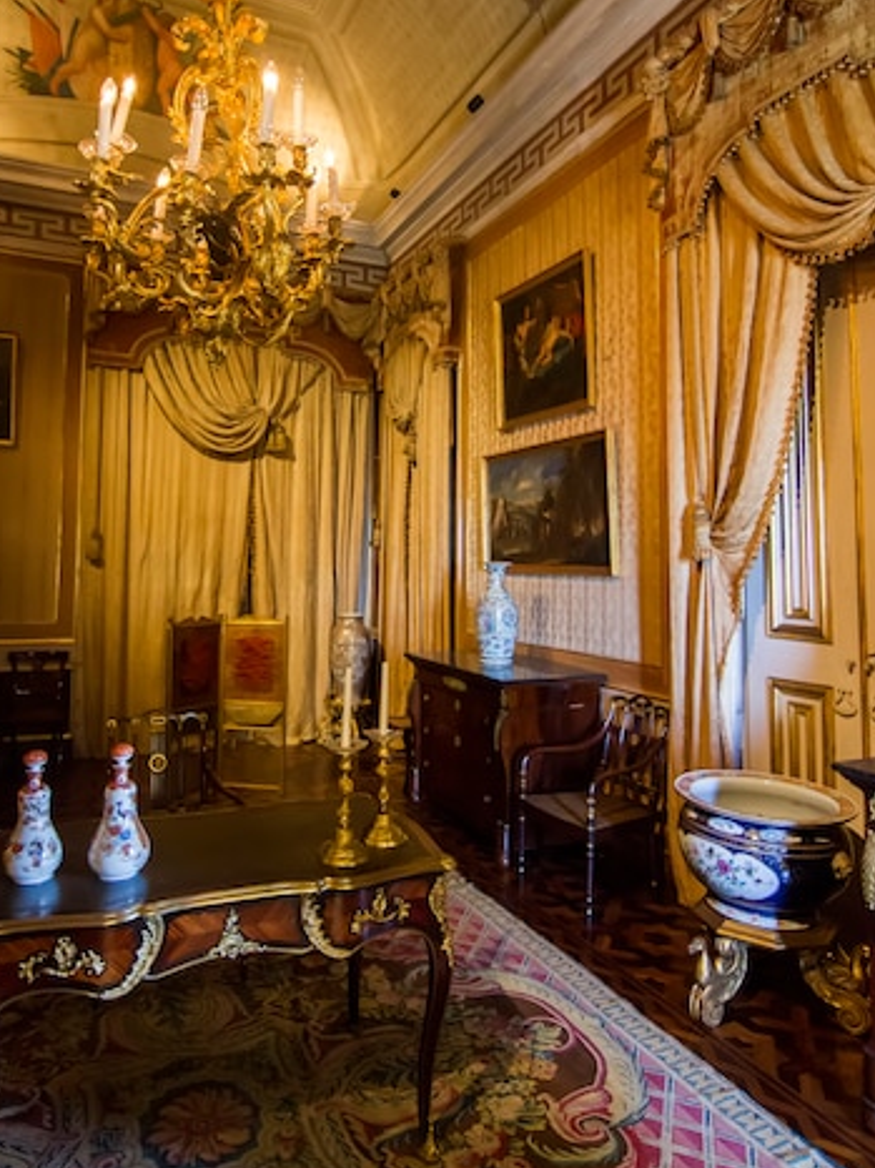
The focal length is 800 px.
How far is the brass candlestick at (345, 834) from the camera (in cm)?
223.6
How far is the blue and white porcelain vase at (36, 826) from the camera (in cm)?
207.2
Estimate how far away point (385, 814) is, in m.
2.406
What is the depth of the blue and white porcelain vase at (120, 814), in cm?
210.2
